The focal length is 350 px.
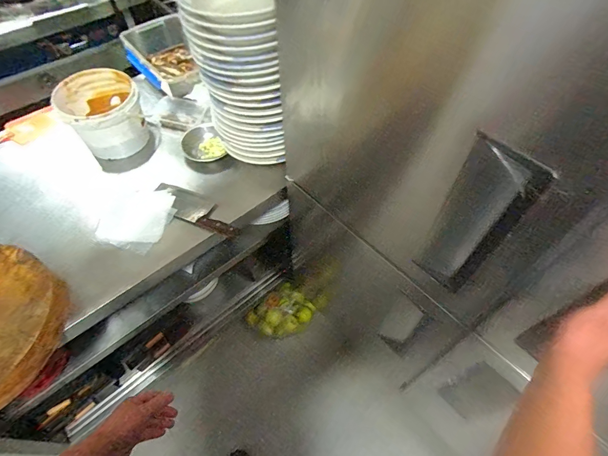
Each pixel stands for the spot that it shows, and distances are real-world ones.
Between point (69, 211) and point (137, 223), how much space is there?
22.7cm

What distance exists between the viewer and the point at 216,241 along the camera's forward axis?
970 mm

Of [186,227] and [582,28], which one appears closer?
[186,227]

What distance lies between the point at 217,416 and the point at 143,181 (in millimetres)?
975

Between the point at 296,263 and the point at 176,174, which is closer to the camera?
the point at 176,174

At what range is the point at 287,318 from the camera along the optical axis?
5.051 feet

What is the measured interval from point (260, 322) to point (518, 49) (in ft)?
5.05

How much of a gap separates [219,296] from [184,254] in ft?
1.69

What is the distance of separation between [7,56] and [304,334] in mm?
1826

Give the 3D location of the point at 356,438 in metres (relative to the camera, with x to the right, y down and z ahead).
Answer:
(0.207, 0.836, 1.392)

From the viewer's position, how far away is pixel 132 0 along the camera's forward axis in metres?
1.61

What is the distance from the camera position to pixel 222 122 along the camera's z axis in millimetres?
931

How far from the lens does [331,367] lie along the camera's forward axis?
1.53m

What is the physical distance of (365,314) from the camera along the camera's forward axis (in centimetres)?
154.9

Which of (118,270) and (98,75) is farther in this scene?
(98,75)

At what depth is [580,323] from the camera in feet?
1.30

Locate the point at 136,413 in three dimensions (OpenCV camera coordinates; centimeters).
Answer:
(-29.4, 32.6, 62.6)

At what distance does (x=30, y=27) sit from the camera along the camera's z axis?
1522 millimetres

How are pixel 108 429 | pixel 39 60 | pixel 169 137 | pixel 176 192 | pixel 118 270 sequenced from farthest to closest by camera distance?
pixel 39 60 → pixel 169 137 → pixel 176 192 → pixel 118 270 → pixel 108 429

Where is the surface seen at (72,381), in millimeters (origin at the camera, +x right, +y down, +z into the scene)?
(-696, 463, 1075)

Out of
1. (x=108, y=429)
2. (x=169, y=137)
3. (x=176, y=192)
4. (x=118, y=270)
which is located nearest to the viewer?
(x=108, y=429)

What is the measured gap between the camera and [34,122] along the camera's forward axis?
3.576ft

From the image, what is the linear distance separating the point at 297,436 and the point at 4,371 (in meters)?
1.09
